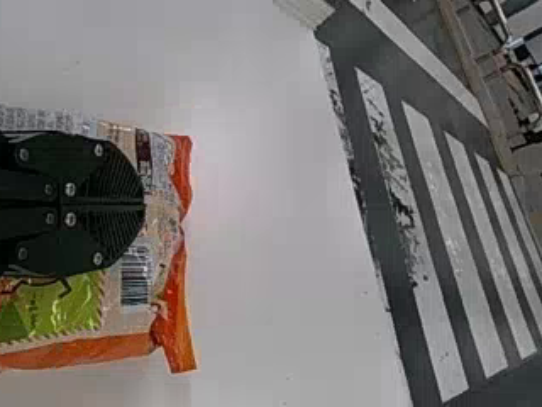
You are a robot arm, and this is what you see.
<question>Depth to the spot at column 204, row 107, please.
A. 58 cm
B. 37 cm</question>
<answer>B</answer>
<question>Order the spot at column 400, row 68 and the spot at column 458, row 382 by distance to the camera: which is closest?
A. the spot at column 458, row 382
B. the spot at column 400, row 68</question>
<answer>A</answer>
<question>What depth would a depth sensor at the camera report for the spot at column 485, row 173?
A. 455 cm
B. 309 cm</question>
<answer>A</answer>
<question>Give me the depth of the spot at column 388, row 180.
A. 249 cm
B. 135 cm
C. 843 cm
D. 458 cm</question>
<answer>A</answer>
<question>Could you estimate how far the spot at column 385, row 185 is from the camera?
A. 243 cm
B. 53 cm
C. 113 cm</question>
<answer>A</answer>
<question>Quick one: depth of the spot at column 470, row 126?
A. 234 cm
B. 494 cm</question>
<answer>B</answer>
